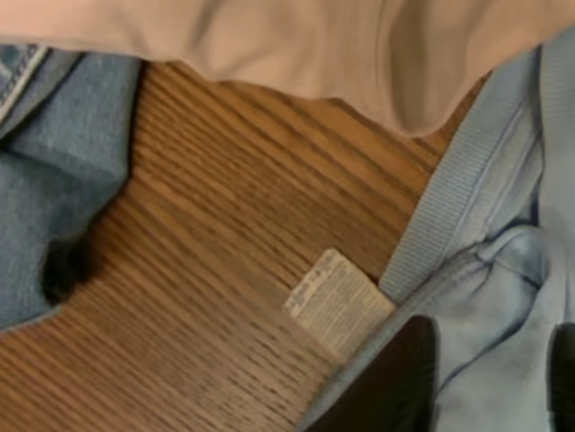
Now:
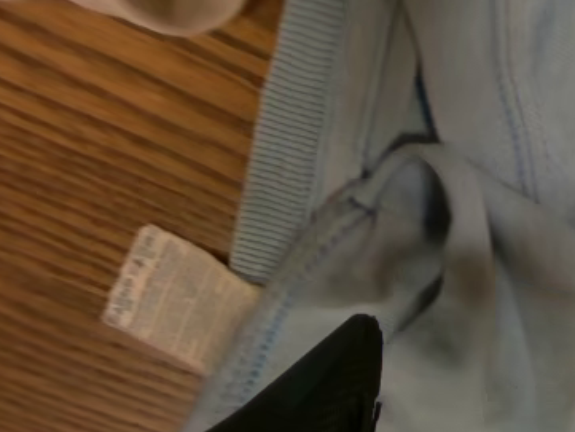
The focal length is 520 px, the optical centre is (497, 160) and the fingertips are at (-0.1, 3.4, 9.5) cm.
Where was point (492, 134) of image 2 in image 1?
[572, 229]
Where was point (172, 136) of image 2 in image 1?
[365, 194]
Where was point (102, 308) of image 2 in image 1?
[283, 300]
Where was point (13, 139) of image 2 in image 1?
[266, 177]
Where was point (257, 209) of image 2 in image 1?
[407, 251]
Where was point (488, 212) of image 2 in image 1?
[561, 280]
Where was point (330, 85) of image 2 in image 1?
[480, 180]
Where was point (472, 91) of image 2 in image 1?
[566, 199]
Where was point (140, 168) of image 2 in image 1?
[338, 210]
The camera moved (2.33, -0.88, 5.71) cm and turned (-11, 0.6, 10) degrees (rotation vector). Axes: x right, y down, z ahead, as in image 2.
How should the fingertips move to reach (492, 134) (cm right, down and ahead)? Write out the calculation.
Match in image 1: (572, 229)
Lens distortion: small
Without the rotation = (572, 229) rotated by (11, -0.6, -10) degrees = (568, 116)
Parallax in x = 568 - 492 = 76 px
Pixels from centre = 568 - 497 = 71 px
Depth = (focal length * move right - pixels from centre * move ahead) / parallax = (520 * 2.33 - 71 * 5.71) / 76 = (1211.6 - 405.41) / 76 = 806.19 / 76 = 10.6 cm
Right of the camera = (x - centre x) * depth / focal length = (492 - 497) * 10.6 / 520 = -0.1 cm
Down from the camera = (y - centre y) * depth / focal length = (134 - 160) * 10.6 / 520 = -0.5 cm
From the fingertips = (right, down, depth) - fingertips = (-0.1, -0.5, 10.6) - (-0.1, 3.4, 9.5) = (0.0, -3.9, 1.1) cm
Between the fingers? no
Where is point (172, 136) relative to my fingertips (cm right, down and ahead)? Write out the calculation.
Match in image 1: (365, 194)
Lens distortion: small
Without the rotation = (365, 194) rotated by (11, -0.6, -10) degrees = (358, 117)
Parallax in x = 358 - 172 = 186 px
Pixels from centre = 358 - 497 = -139 px
Depth = (focal length * move right - pixels from centre * move ahead) / parallax = (520 * 2.33 - (-139) * 5.71) / 186 = (1211.6 - (-793.69)) / 186 = 2005.29 / 186 = 10.8 cm
Right of the camera = (x - centre x) * depth / focal length = (172 - 497) * 10.8 / 520 = -6.8 cm
Down from the camera = (y - centre y) * depth / focal length = (136 - 160) * 10.8 / 520 = -0.5 cm
From the fingertips = (right, down, depth) - fingertips = (-6.8, -0.5, 10.8) - (-0.1, 3.4, 9.5) = (-6.7, -3.9, 1.3) cm
Between the fingers? no
